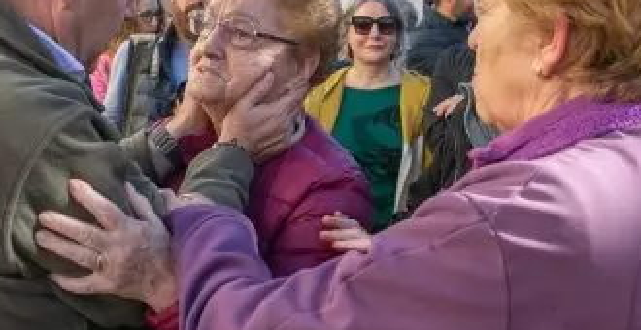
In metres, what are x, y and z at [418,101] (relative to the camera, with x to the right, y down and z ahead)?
(0.41, -0.27, 3.96)

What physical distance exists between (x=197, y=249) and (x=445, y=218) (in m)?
0.39

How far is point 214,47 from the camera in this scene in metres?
2.03

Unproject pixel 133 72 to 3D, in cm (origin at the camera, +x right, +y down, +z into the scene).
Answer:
(-73, -36, 358)

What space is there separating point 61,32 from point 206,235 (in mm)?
482

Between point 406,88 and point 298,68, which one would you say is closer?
point 298,68

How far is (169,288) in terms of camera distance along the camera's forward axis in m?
1.37

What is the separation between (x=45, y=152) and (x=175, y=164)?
2.50ft

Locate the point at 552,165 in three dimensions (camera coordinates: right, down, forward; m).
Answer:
(0.28, 0.00, 1.16)

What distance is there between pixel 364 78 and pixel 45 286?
9.07ft

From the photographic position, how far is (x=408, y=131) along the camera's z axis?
3874mm

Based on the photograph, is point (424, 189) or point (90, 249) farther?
point (424, 189)

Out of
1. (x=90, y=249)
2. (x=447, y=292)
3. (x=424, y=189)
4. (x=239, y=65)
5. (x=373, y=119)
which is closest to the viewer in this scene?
(x=447, y=292)

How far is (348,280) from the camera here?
1178 mm

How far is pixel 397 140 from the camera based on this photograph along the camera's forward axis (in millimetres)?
3882

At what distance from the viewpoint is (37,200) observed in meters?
1.36

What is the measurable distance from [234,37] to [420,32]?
3222 millimetres

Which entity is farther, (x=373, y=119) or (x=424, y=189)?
(x=373, y=119)

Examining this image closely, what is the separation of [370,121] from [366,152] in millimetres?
163

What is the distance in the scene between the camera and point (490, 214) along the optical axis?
1.11 m

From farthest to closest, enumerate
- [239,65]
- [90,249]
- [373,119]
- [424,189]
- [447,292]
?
[373,119] > [424,189] > [239,65] > [90,249] > [447,292]

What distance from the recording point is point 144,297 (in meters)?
1.38

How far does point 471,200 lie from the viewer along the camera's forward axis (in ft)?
3.73
